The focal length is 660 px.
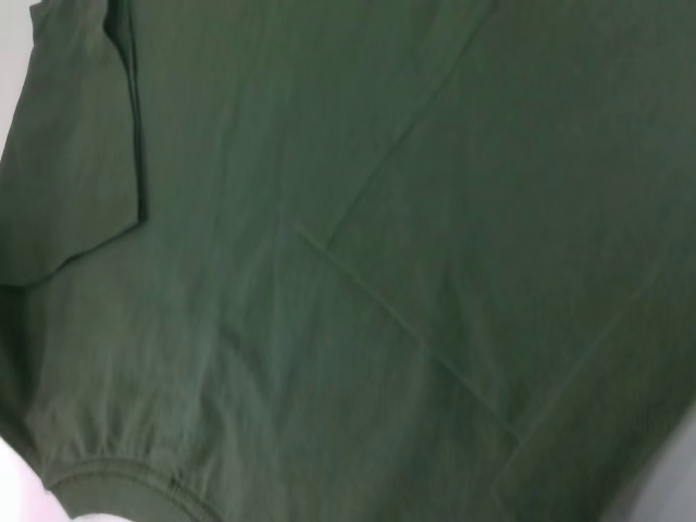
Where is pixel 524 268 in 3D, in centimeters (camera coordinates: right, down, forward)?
(5.3, 0.2, 20.7)

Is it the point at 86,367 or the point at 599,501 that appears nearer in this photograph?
the point at 599,501

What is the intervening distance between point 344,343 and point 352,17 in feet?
0.440

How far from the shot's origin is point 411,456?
223 millimetres

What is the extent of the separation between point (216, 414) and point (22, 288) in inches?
8.30

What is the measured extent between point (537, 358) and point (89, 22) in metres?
0.352

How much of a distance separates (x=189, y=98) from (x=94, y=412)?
6.79 inches

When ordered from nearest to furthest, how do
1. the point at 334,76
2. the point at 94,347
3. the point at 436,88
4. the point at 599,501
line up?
the point at 599,501 → the point at 436,88 → the point at 334,76 → the point at 94,347

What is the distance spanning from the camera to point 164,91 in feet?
1.174

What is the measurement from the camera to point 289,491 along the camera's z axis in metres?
0.255

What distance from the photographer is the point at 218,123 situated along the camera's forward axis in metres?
0.323

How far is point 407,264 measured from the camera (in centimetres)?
23.6

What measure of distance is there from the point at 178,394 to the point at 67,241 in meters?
0.145

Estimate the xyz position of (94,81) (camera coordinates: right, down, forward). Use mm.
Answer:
(-157, -110, 402)

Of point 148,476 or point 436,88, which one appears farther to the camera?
point 148,476

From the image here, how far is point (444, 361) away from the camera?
22.1cm

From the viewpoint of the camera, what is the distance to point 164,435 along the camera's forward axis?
1.019ft

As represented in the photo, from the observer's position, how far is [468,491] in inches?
8.21

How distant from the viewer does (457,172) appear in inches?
9.02

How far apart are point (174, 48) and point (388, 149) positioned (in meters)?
0.170

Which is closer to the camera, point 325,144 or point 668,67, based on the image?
point 668,67

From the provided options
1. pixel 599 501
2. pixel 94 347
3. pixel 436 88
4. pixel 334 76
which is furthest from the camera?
pixel 94 347

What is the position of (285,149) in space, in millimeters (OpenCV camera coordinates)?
(-30, -50, 288)
